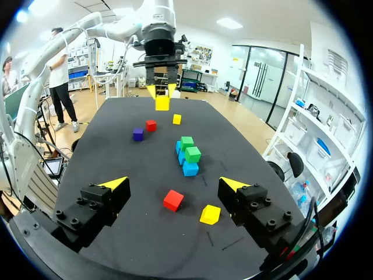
the yellow cube at pixel (209, 214) distance to camera = 7.6 inches
camera range to point (133, 52) = 127.9 inches
point (109, 161) distance from the yellow cube at pixel (209, 214) = 11.0 inches
point (179, 49) camera range = 80.1 inches
lens-to-point (220, 205) distance = 9.4 inches
far object point (275, 126) vs the red cube at pixel (173, 200) = point (275, 126)
measured depth of point (196, 225) = 7.8 inches
